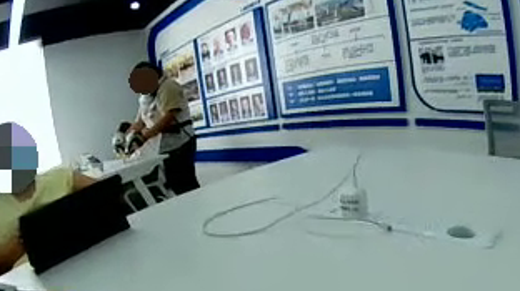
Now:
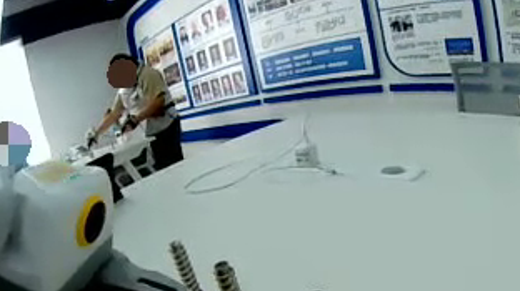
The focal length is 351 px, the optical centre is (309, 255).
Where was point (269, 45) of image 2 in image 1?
[292, 69]
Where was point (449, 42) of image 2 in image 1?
[480, 78]
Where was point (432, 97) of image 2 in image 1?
[458, 134]
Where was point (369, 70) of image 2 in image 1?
[394, 102]
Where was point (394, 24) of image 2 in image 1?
[424, 55]
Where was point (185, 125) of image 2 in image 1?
[200, 145]
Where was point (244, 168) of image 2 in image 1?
[274, 209]
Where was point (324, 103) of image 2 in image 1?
[345, 133]
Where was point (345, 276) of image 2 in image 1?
out of view
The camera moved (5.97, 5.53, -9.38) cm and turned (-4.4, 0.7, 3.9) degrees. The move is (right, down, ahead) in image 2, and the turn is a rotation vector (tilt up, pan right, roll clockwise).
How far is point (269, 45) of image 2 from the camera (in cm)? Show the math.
In image 1: (292, 69)
Lens distortion: too large to triangulate
Estimated depth ≈ 260.6 cm
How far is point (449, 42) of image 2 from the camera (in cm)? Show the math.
In image 1: (480, 78)
Lens distortion: too large to triangulate
Estimated depth ≈ 174.2 cm
